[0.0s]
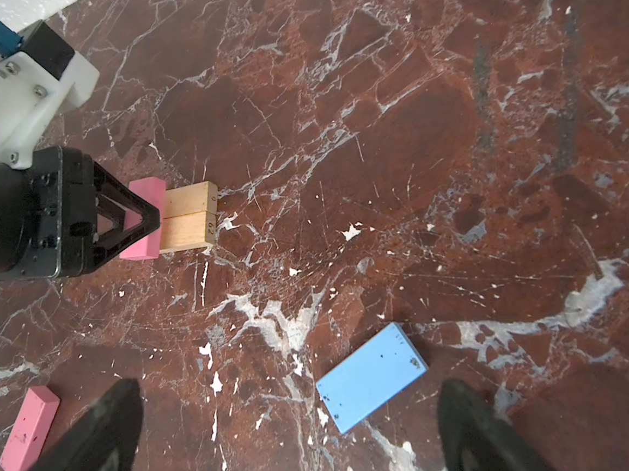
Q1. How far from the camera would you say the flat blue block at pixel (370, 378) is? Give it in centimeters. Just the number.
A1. 21.2

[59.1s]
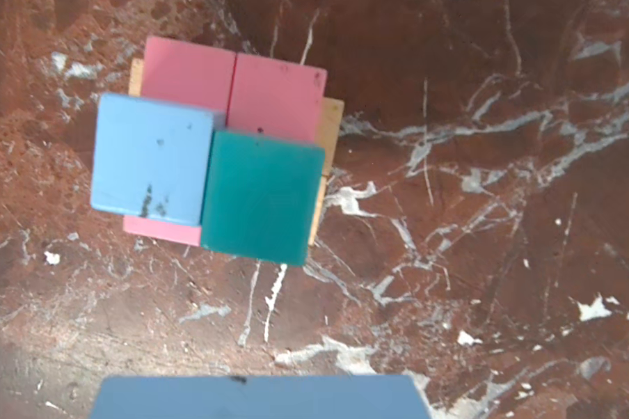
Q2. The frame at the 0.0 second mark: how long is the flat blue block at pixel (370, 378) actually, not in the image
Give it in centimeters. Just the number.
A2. 6.2

